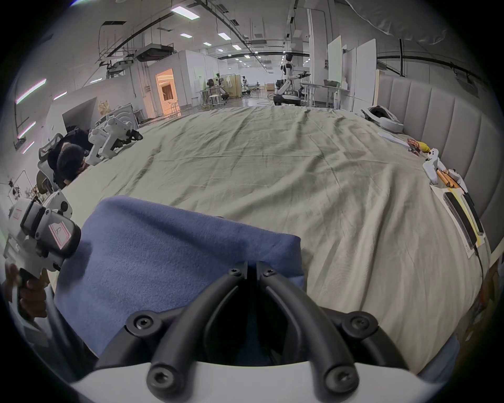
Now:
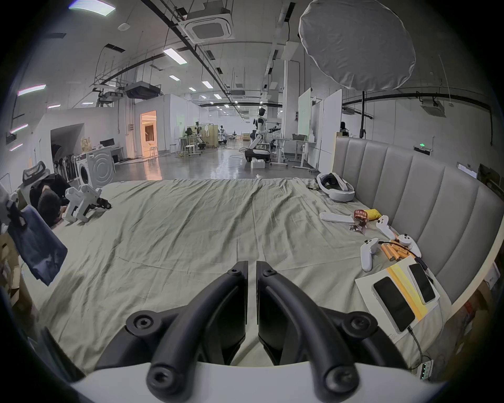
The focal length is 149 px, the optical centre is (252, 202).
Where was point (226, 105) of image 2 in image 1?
[246, 56]
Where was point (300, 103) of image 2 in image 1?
[329, 51]
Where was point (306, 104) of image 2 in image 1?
[336, 52]
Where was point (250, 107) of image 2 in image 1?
[273, 57]
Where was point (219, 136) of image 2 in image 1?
[242, 87]
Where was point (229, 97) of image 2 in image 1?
[249, 47]
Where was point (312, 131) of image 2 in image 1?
[345, 78]
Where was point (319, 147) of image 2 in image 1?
[352, 95]
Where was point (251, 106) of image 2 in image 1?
[274, 55]
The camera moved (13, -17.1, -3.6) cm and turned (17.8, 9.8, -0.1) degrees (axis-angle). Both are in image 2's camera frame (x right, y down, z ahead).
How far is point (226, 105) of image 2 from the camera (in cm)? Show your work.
Match in image 1: (246, 56)
Lens distortion: too large to triangulate
Estimated depth ≈ 604.4 cm
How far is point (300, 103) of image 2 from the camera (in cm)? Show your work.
Match in image 1: (329, 51)
Lens distortion: too large to triangulate
Estimated depth ≈ 364.8 cm
